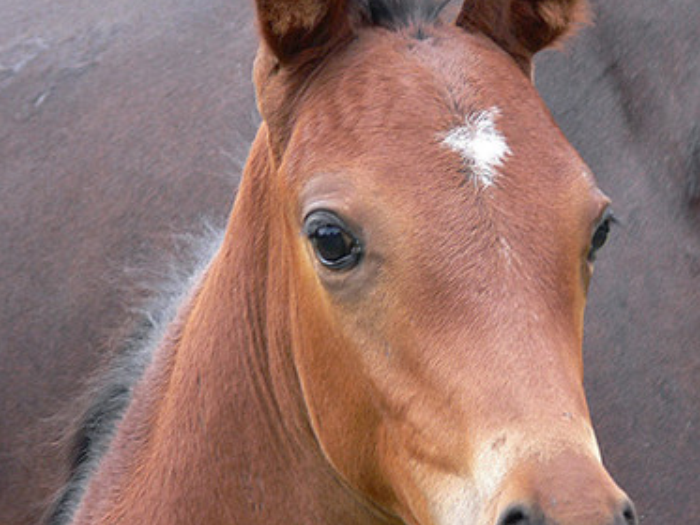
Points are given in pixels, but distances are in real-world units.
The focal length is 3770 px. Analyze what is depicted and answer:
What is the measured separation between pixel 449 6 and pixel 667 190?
23.2 inches

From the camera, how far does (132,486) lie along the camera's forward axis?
437 centimetres

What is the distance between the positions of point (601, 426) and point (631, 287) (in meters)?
0.19

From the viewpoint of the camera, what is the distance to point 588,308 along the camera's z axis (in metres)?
4.69

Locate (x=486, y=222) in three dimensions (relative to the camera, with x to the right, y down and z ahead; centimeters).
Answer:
(14, -4, 375)

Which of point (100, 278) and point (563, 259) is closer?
point (563, 259)

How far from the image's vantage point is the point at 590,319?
4.70 metres

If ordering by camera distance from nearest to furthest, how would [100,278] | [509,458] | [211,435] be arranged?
1. [509,458]
2. [211,435]
3. [100,278]

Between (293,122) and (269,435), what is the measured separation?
1.17ft

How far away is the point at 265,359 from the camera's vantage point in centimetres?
422

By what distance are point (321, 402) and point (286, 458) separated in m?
0.21

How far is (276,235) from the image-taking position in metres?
4.15

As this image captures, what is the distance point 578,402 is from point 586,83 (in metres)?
1.27

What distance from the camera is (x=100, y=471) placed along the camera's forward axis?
448 cm

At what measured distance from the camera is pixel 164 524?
423 centimetres

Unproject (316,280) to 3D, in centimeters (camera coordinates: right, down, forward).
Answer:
(-4, 2, 394)

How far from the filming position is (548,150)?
3922 millimetres

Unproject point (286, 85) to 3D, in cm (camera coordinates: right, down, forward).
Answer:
(-7, -20, 418)

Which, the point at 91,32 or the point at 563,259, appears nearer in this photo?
the point at 563,259

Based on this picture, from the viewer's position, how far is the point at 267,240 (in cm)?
422

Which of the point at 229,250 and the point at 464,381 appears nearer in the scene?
the point at 464,381

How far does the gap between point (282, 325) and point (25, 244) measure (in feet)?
3.75

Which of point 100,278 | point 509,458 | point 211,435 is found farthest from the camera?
point 100,278
